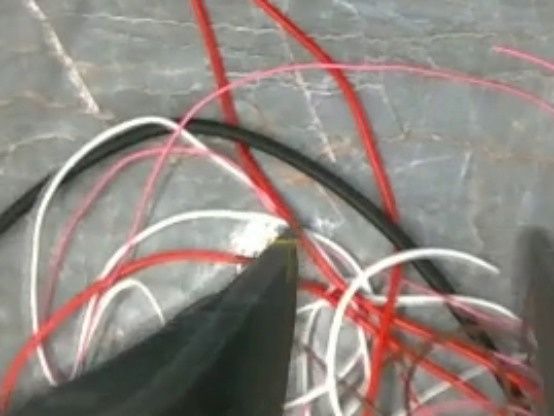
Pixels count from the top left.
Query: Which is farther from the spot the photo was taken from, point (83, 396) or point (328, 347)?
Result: Point (328, 347).
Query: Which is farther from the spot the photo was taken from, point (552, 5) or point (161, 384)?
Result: Point (552, 5).
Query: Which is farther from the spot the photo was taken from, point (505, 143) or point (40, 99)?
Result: Point (40, 99).
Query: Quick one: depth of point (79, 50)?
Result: Roughly 13 inches.
